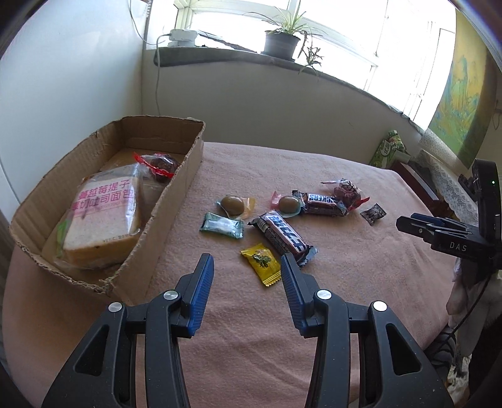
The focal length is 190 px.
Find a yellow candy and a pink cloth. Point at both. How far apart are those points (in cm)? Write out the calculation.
Yellow candy: pixel (267, 268), depth ≈ 17.9 cm
Pink cloth: pixel (248, 356), depth ≈ 12.1 cm
Difference in the image plane ≈ 6.3 cm
Depth difference = 17.9 - 12.1 = 5.8 cm
Total distance = sqrt(difference in the image plane^2 + depth difference^2) = sqrt(6.3^2 + 5.8^2) = 8.6 cm
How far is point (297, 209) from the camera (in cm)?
24.0
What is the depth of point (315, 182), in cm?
31.6
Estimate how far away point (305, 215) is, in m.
0.25
